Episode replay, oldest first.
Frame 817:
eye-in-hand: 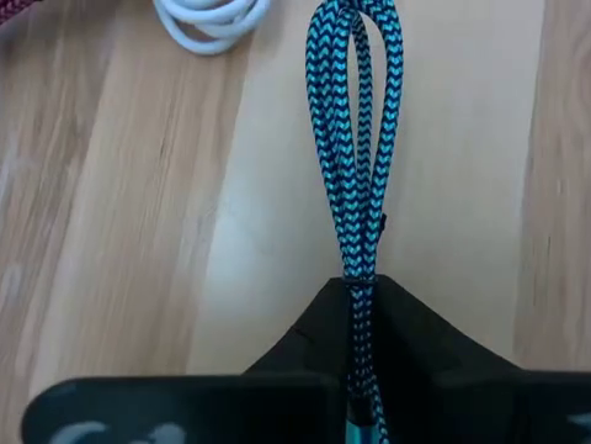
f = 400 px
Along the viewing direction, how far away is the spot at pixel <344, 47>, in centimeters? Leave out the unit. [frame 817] 9
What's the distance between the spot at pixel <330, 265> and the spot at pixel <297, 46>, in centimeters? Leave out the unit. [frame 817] 7
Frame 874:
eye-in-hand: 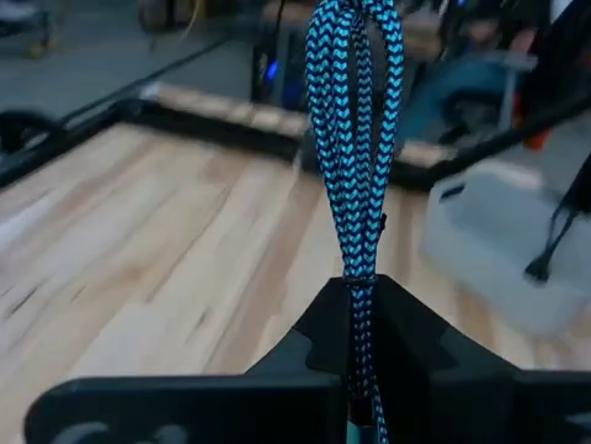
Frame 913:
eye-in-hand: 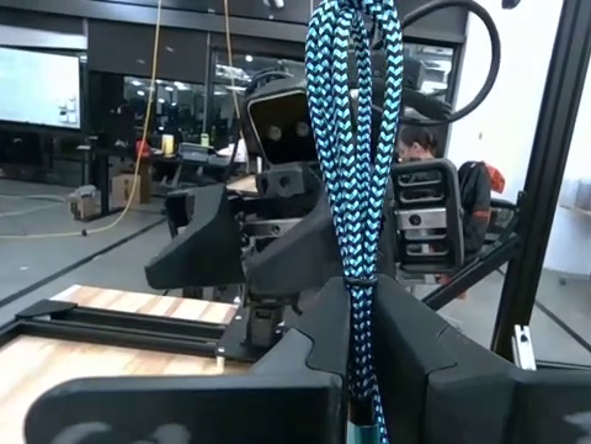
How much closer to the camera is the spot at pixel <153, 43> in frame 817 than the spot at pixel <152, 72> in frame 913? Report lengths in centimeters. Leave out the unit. 406
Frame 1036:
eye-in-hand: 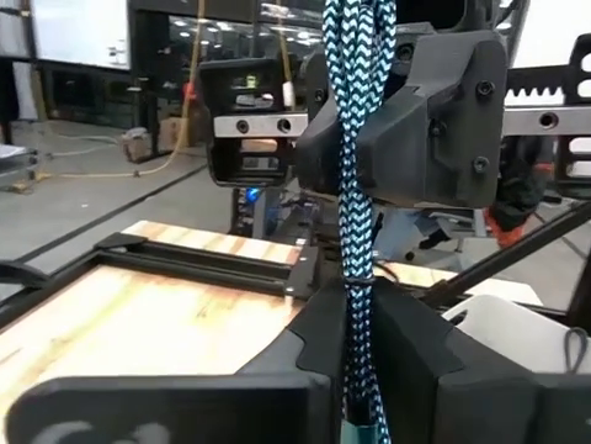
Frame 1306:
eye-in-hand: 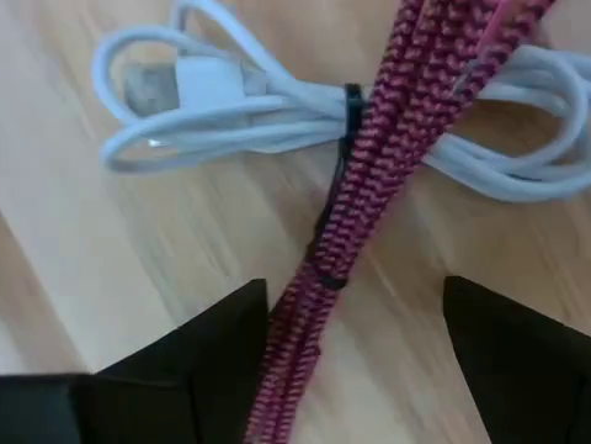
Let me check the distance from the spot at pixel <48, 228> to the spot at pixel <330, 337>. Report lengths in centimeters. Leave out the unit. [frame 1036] 301
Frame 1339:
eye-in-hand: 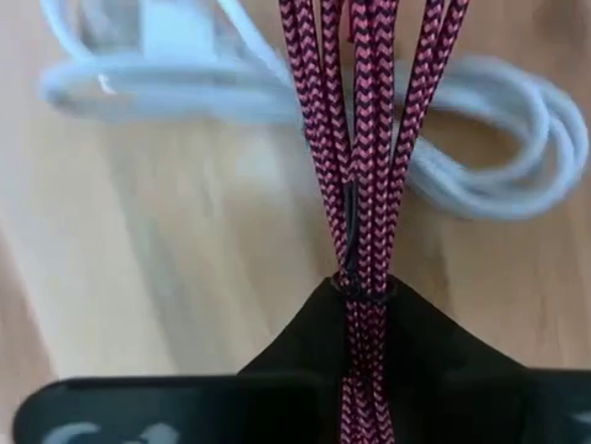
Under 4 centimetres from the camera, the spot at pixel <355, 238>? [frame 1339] no
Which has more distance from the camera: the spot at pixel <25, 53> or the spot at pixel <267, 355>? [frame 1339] spot at pixel <25, 53>
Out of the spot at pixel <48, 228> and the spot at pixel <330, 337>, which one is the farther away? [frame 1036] spot at pixel <48, 228>
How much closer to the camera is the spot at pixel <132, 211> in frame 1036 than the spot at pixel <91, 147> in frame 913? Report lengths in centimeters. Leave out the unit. 100
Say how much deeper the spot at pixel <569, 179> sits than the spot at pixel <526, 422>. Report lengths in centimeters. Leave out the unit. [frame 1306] 2
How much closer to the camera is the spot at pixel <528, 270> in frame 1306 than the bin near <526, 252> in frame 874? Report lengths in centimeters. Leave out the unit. 39
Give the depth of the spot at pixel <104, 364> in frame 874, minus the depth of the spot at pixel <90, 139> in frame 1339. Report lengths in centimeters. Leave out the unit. 20
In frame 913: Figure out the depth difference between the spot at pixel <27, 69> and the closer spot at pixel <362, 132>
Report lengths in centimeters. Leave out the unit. 420
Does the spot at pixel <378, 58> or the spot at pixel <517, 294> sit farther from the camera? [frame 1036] spot at pixel <517, 294>
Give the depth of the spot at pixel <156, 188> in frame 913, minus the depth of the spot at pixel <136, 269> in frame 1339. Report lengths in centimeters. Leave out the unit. 449
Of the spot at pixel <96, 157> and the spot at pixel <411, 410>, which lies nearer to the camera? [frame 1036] spot at pixel <411, 410>
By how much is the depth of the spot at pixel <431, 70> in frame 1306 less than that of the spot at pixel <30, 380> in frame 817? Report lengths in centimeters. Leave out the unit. 4
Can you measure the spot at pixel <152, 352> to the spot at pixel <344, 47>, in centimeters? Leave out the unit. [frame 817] 10
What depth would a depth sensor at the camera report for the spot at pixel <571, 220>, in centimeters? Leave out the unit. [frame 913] 359
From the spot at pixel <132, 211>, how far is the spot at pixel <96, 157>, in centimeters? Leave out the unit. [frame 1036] 173
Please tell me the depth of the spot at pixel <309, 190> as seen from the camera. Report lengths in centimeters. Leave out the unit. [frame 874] 57
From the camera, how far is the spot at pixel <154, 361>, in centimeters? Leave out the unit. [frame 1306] 6
